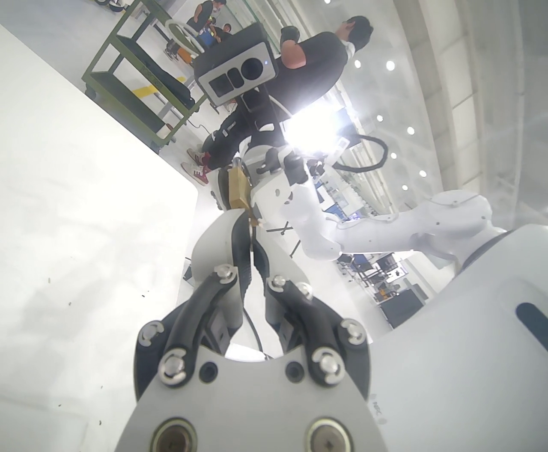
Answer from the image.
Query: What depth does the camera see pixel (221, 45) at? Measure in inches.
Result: Around 6.3 inches.
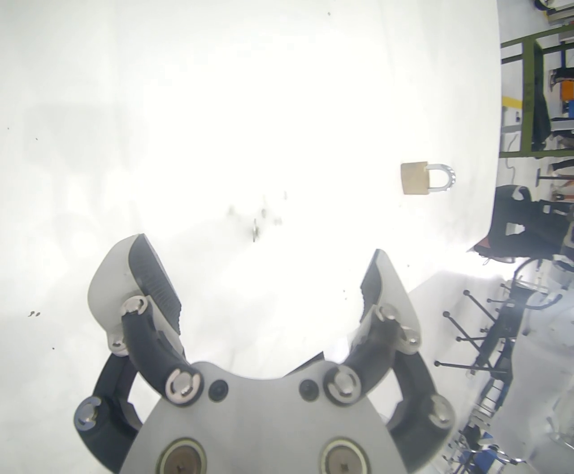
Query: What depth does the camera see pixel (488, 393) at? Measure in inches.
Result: Around 139.6 inches.
